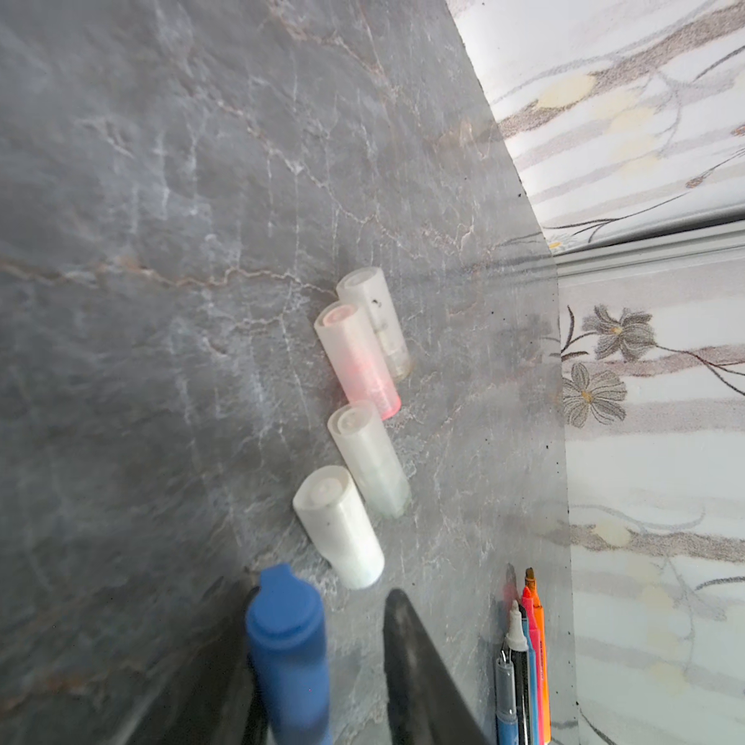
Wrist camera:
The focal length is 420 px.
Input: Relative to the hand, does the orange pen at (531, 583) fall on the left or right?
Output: Right.
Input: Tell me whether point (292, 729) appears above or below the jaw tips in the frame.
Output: Below.
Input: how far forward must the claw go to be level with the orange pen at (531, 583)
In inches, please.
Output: 6.0 inches.
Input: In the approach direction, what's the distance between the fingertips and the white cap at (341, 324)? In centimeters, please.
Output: 4.7 centimeters.
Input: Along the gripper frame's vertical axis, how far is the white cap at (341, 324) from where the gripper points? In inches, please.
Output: Up: 1.8 inches.
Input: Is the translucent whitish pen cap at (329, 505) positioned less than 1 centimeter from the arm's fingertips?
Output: Nope.
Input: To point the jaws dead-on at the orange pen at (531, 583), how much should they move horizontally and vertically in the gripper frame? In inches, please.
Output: Right: 6.4 inches, then down: 7.6 inches.
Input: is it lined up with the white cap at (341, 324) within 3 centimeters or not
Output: Nope.
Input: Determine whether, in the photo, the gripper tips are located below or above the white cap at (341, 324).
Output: Below.
